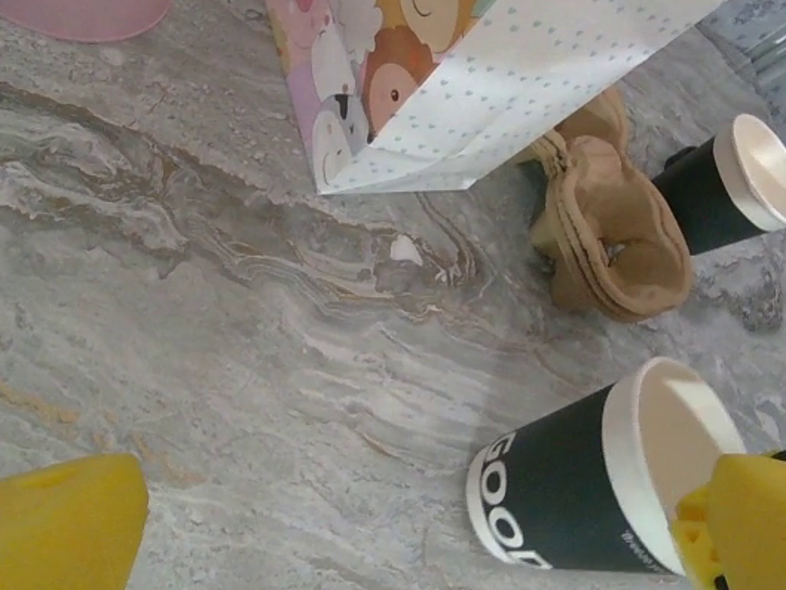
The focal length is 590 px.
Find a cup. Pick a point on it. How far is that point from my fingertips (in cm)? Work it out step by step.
Where the fingertips would meet: pixel (425, 487), depth ≈ 9.3 cm
Cup: pixel (580, 489), depth ≈ 23.4 cm
Forward = object depth - fingertip depth = 23.4 - 9.3 = 14.1 cm
Right of the fingertips ≈ 6.4 cm
Down from the fingertips ≈ 5.4 cm
Straight-line distance = √(forward² + right² + down²) = √(14.1² + 6.4² + 5.4²) = 16.4 cm
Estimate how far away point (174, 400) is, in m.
0.243
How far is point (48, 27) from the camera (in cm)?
26.5
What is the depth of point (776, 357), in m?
0.532
